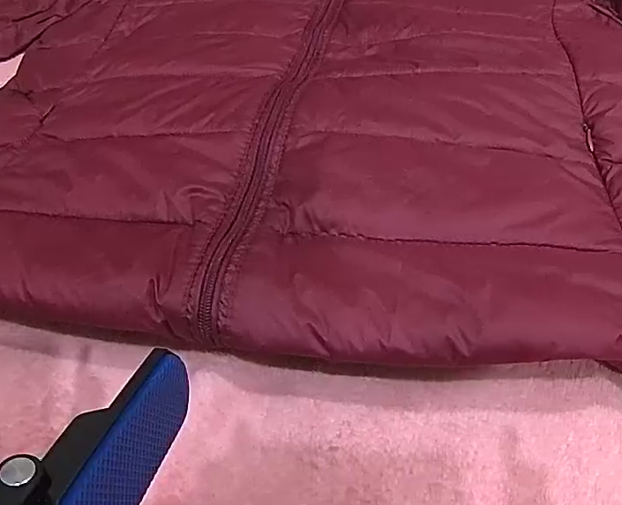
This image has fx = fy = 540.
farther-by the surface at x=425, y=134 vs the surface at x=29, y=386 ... 37mm.
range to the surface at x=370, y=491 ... 197mm.
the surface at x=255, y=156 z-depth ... 273mm.
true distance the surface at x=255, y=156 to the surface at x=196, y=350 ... 100mm.
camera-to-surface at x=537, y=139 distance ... 269mm.
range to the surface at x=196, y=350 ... 241mm.
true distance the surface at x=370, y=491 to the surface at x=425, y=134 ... 176mm.
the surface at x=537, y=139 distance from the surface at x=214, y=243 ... 175mm.
